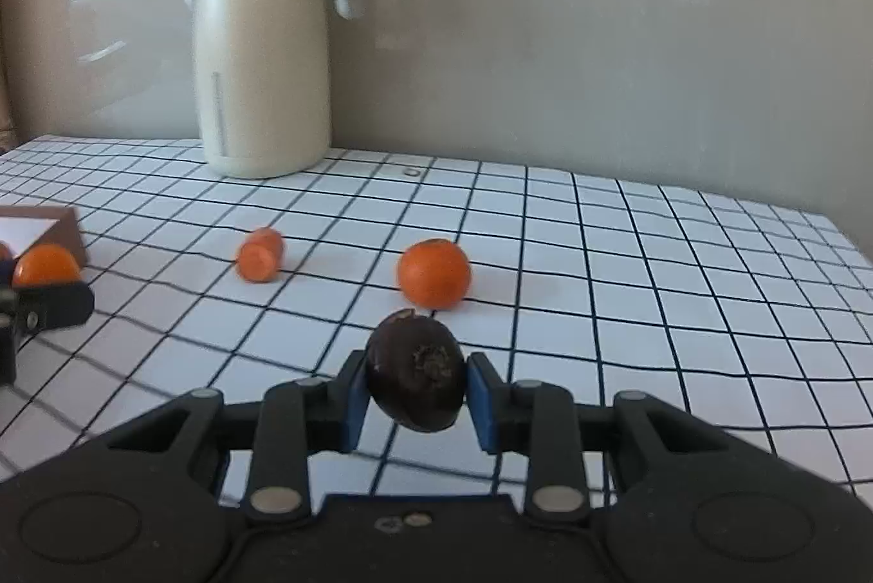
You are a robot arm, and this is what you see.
Input: If we want the small orange at pixel (431, 272) and the orange fruit at pixel (260, 254) less likely to touch, which way should the small orange at pixel (431, 272) be nudged sideways in the picture, left or right?
a) right
b) left
Output: a
Input: In image terms, which way, right or left, should the gripper shift to go from the orange fruit at pixel (260, 254) over to the dark round fruit at pixel (414, 359)?
a) left
b) right
Output: b
Input: Pulled directly away from the camera, would the small orange at pixel (431, 272) lead the way ahead of the dark round fruit at pixel (414, 359)?
a) no
b) yes
Output: b
